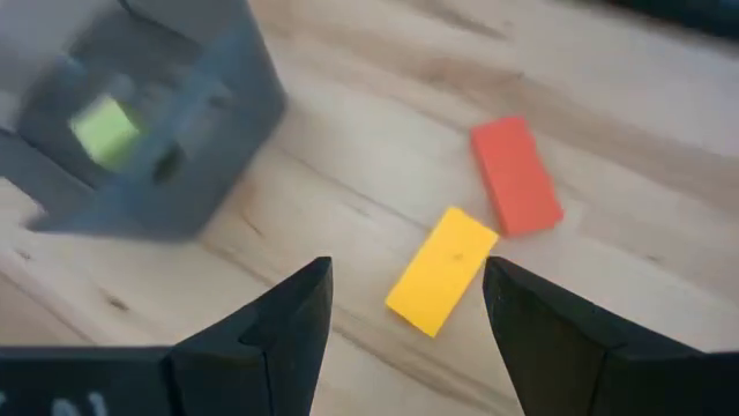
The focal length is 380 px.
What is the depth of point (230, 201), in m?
0.224
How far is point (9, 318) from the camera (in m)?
0.224
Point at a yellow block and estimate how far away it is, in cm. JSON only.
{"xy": [443, 270], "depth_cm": 18.4}
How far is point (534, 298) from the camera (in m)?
0.077
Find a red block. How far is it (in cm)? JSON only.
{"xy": [517, 175], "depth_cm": 19.3}
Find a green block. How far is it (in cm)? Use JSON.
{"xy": [104, 127], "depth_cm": 21.1}
